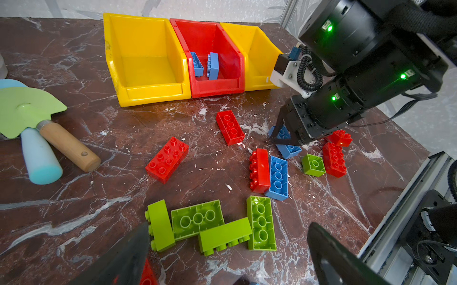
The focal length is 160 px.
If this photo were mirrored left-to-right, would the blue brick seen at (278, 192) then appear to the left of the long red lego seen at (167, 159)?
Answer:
Yes.
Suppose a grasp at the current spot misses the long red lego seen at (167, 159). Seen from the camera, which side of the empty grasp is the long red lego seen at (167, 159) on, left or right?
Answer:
Left.
